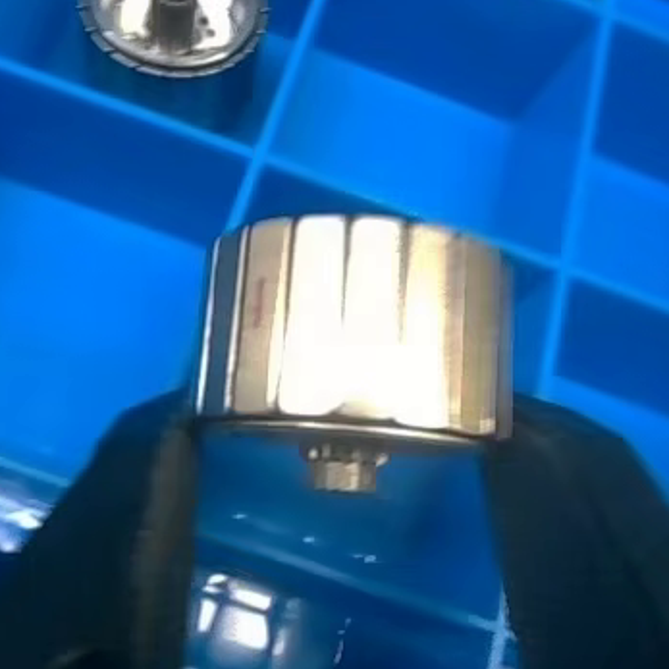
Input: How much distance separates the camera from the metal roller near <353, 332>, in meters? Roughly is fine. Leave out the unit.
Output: 0.09
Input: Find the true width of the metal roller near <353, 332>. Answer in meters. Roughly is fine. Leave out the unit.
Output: 0.04
